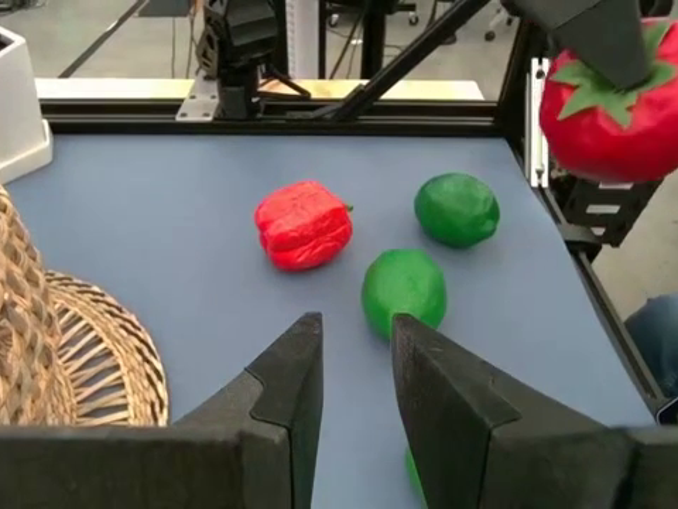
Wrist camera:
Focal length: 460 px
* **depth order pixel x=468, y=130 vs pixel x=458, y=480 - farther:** Pixel x=468, y=130
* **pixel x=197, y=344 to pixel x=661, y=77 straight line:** 335 millimeters
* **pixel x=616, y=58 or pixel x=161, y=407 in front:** Pixel x=616, y=58
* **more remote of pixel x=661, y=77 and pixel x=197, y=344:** Pixel x=197, y=344
